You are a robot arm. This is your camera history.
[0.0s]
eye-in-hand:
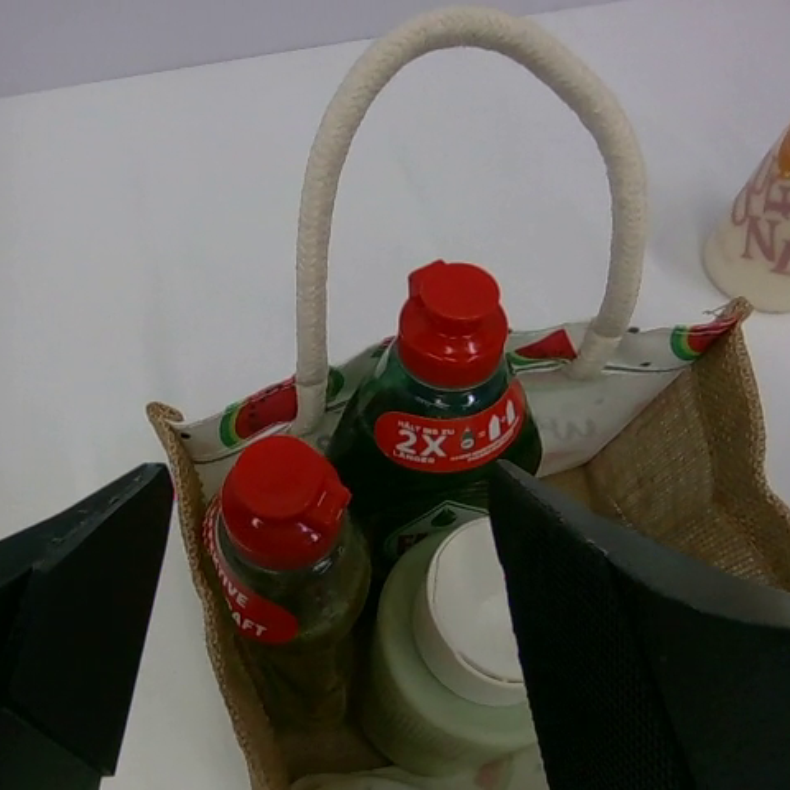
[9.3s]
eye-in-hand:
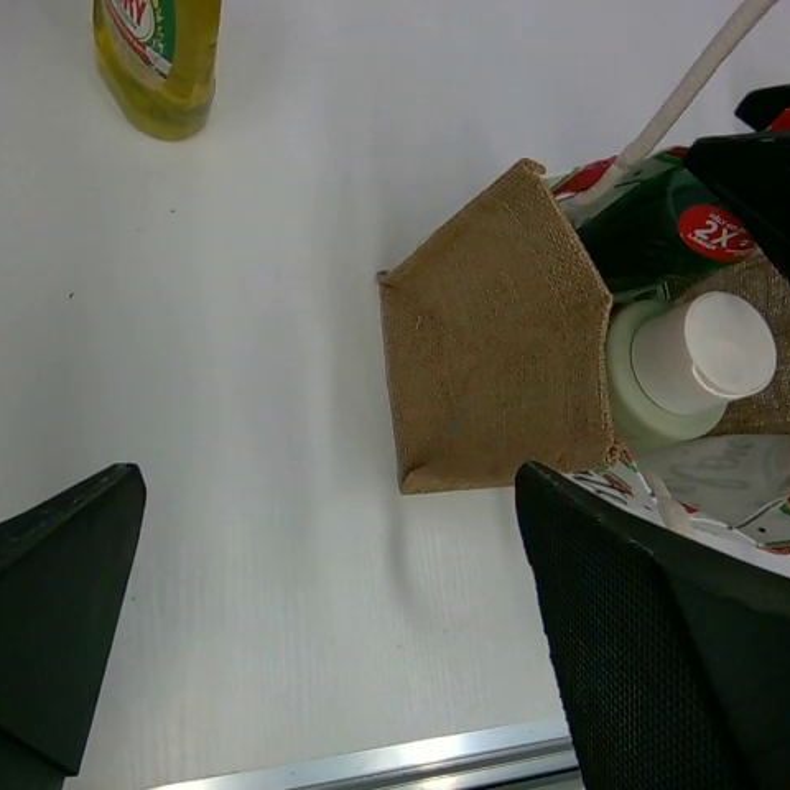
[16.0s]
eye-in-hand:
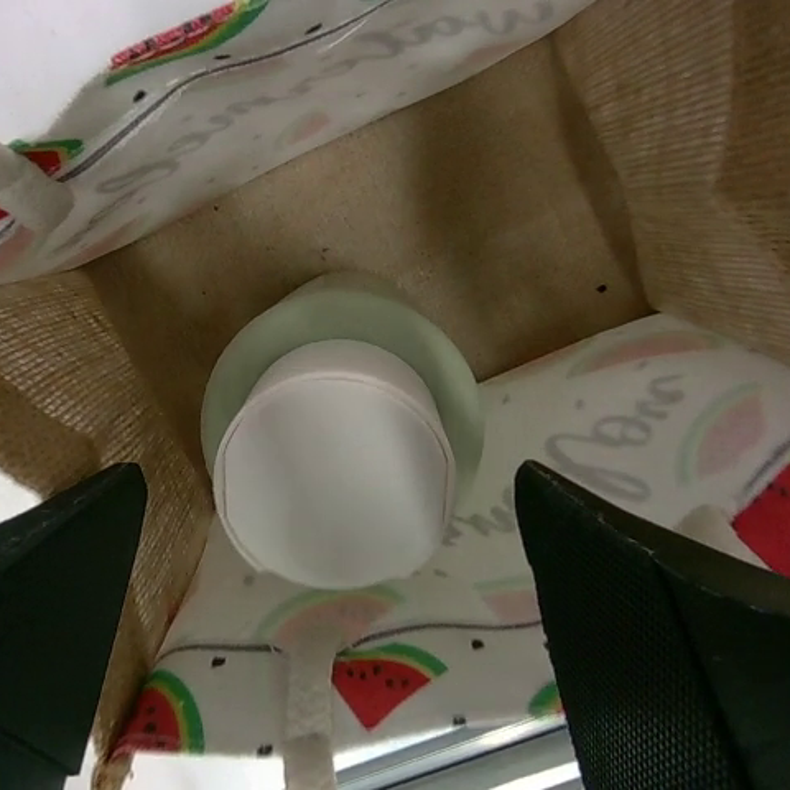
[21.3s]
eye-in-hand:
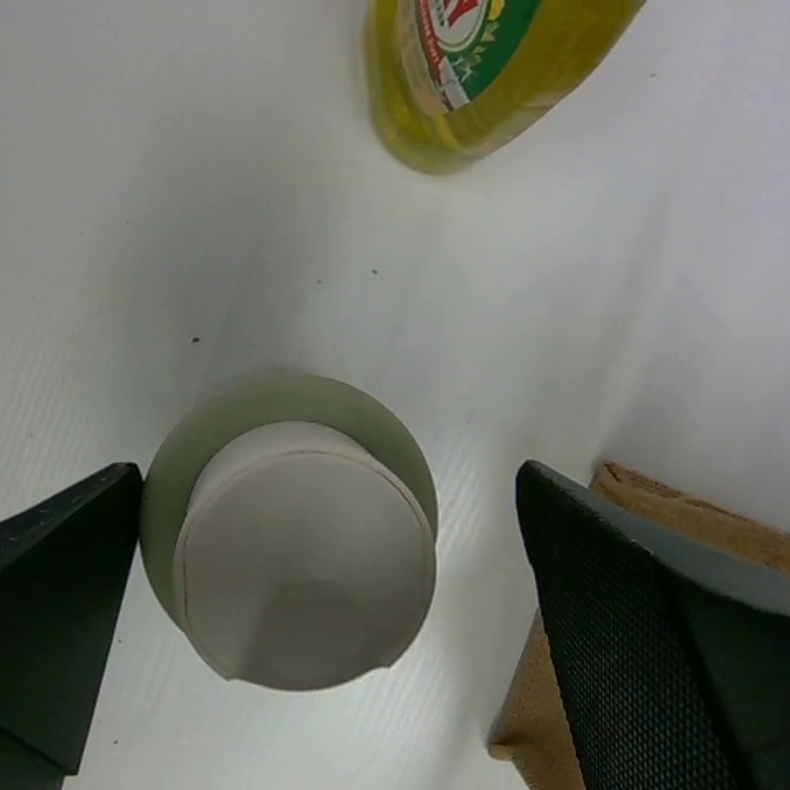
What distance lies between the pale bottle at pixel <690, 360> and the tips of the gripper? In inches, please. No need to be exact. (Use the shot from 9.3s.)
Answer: 8 inches
